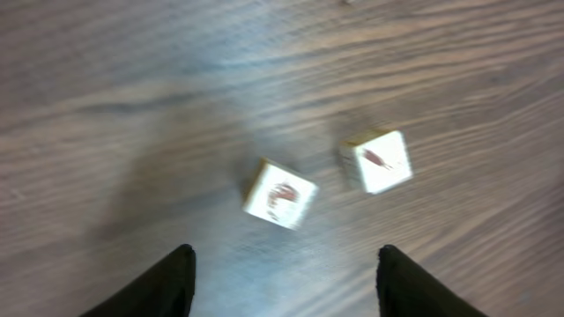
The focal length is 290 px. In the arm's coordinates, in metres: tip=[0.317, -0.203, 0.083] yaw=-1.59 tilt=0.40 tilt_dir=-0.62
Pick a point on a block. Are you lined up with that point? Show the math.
Block: at (280, 195)
Going straight down, the gripper lands at: (254, 207)
Error right in the image ≈ 0.015 m
Error up in the image ≈ 0.006 m
Image right, in the arm's axes = (cos(yaw), sin(yaw)) = (cos(-1.59), sin(-1.59)) = (-0.019, -1.000)
Image up, in the arm's axes = (-sin(yaw), cos(yaw)) = (1.000, -0.019)
Move = error right × image right + error up × image up = 0.015 × (-0.019, -1.000) + 0.006 × (1.000, -0.019) = (0.006, -0.015) m
Target = tip + move = (0.317, -0.203) + (0.006, -0.015) = (0.323, -0.218) m
Length of the move = √(0.006² + (-0.015)²) = 0.016 m
Lined up (within 0.02 m)? 0.016 < 0.02, so yes
